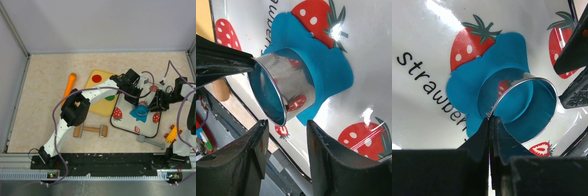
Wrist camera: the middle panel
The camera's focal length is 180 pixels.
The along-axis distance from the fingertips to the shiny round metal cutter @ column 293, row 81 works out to 1 inch.
